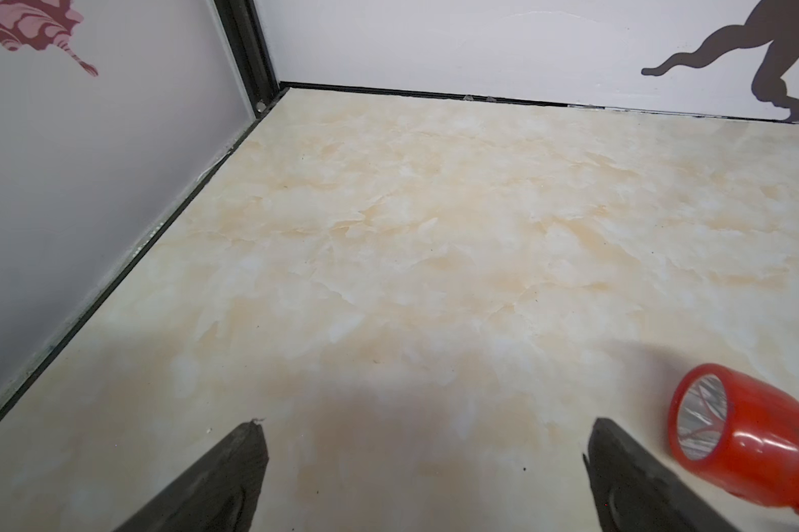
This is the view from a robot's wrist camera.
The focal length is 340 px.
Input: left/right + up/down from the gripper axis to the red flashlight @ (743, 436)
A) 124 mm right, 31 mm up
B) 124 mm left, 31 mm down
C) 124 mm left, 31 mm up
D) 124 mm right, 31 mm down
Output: D
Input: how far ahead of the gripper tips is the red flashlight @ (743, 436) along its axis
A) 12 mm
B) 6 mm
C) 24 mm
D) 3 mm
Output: C
